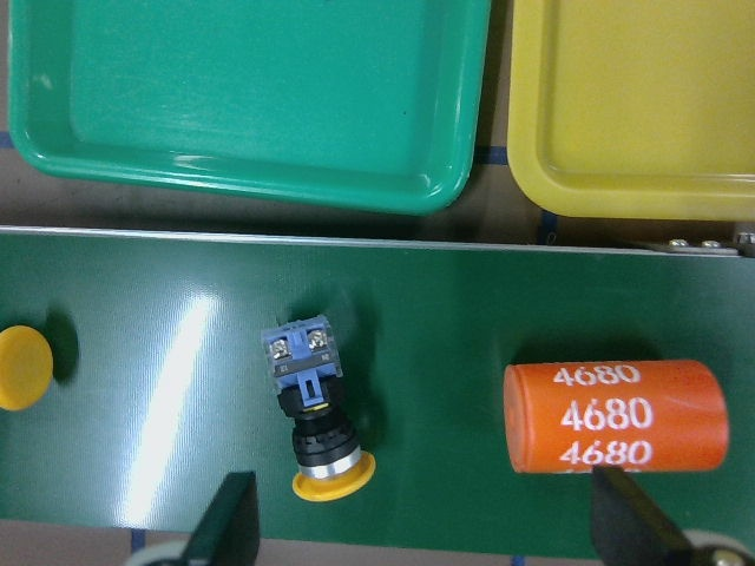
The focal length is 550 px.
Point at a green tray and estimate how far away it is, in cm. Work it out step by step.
Pixel: (339, 103)
Opposite edges: (10, 106), (477, 106)
Size in the image = 477 - 10 = 467 px
True size ≈ 25.0 cm
Depth = focal length * true size / size in the image = 550 * 25.0 / 467 = 29.4 cm
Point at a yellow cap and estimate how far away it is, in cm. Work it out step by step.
Pixel: (25, 348)
Opposite edges: (26, 327), (26, 407)
Size in the image = 407 - 327 = 80 px
True size ≈ 3.7 cm
Depth = focal length * true size / size in the image = 550 * 3.7 / 80 = 25.4 cm
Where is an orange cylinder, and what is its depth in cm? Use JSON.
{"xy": [632, 415], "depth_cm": 20.7}
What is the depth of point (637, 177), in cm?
30.1
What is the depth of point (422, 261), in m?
0.25
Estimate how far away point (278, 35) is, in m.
0.30
